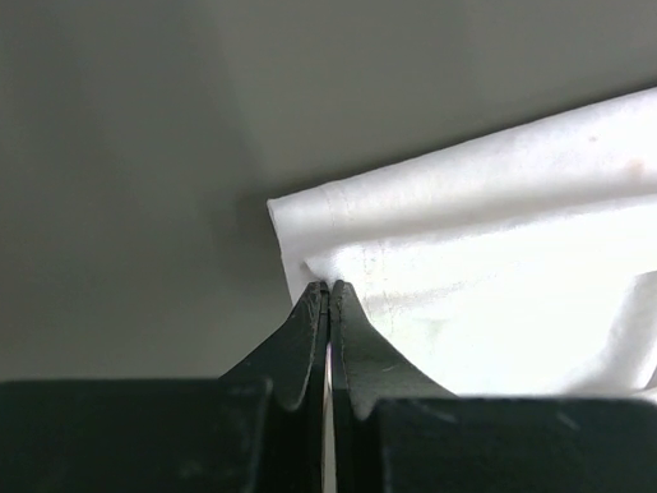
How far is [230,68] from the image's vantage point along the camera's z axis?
0.172 m

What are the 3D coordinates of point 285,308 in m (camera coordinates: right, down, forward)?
(-0.017, 0.024, 0.192)

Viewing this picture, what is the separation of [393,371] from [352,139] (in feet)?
0.391

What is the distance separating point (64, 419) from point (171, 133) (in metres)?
0.155

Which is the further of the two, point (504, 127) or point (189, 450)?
point (504, 127)

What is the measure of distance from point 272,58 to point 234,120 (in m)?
0.026

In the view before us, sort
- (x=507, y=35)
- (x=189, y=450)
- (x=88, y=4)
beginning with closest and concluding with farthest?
(x=189, y=450)
(x=88, y=4)
(x=507, y=35)

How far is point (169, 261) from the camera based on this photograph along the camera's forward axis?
0.180 meters

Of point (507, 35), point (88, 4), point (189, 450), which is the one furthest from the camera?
point (507, 35)

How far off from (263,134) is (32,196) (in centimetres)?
8.3

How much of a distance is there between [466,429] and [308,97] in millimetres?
163

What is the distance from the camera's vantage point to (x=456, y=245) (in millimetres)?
186

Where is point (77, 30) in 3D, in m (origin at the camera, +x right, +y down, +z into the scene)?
(-0.085, -0.073, 0.161)

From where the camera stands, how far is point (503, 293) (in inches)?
7.98

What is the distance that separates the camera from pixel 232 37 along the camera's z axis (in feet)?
0.560

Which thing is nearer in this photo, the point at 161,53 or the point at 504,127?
the point at 161,53

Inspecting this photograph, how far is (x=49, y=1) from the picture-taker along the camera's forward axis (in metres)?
0.158

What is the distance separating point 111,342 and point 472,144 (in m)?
0.156

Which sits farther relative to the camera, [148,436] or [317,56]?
[317,56]

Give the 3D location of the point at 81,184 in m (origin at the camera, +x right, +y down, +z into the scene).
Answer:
(-0.087, -0.022, 0.170)

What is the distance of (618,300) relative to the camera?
0.221 meters

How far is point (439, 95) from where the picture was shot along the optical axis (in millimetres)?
188

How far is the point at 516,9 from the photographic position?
0.188 metres
